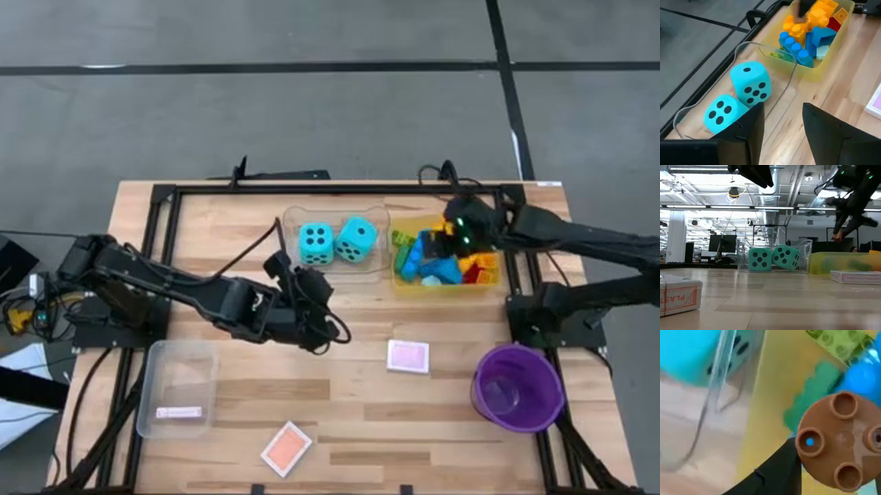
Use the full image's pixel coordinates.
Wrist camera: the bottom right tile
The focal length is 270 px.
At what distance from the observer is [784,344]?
0.22 meters

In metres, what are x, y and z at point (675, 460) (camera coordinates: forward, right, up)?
(0.338, -0.109, -0.057)

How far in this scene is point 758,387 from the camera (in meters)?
0.21

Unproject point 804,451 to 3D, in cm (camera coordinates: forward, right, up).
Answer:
(8.7, 1.1, -1.3)

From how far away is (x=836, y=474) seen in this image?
0.08 meters

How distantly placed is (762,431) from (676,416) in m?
0.16

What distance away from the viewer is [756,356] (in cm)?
28.3

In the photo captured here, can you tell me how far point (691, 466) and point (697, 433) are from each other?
3.8 cm

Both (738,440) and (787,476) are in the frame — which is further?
(738,440)

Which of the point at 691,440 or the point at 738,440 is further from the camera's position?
the point at 691,440

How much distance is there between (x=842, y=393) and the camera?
0.289 ft

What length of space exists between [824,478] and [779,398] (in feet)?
0.47

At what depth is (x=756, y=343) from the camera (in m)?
0.28

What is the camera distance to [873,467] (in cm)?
8.4

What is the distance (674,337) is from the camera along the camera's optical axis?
213mm

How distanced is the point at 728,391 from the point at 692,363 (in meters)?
0.09

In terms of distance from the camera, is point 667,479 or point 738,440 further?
point 667,479
